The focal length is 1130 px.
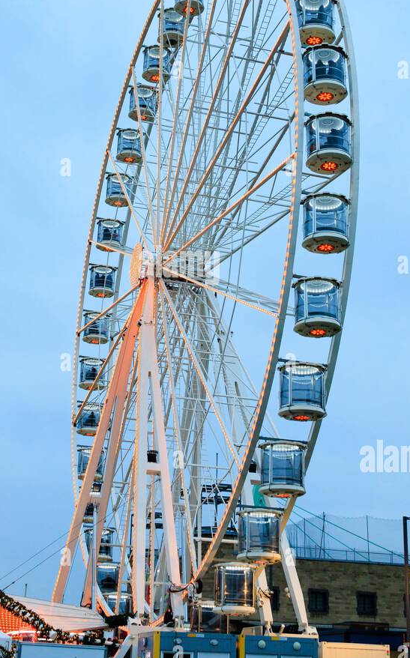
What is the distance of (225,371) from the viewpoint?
31.3m

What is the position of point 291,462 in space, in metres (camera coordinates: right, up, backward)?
(2.02, -3.08, -26.39)

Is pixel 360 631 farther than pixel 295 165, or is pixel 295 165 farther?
pixel 360 631

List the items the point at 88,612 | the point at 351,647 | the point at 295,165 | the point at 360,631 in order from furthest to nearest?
the point at 360,631, the point at 88,612, the point at 351,647, the point at 295,165

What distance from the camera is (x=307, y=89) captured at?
91.3ft

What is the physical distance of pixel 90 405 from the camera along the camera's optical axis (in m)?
41.1

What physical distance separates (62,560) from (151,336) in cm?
1096

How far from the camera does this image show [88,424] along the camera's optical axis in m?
41.1

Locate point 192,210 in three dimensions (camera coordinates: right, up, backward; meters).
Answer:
(-0.37, 3.41, -32.61)

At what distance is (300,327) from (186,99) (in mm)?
11341

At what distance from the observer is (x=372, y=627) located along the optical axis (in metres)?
53.1

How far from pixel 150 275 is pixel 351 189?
8.41 metres

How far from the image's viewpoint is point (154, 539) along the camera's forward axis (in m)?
39.3

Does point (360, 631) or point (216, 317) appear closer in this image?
point (216, 317)

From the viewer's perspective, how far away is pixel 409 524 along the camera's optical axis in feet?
218

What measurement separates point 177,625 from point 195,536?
6.95m

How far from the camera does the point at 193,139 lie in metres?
32.8

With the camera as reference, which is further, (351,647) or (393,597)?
(393,597)

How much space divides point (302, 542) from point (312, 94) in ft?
115

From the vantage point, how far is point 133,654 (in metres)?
29.7

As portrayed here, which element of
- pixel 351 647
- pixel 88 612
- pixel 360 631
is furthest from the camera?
pixel 360 631

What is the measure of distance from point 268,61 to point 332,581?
3365 centimetres

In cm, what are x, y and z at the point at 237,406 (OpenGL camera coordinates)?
(89, -210, -3078)
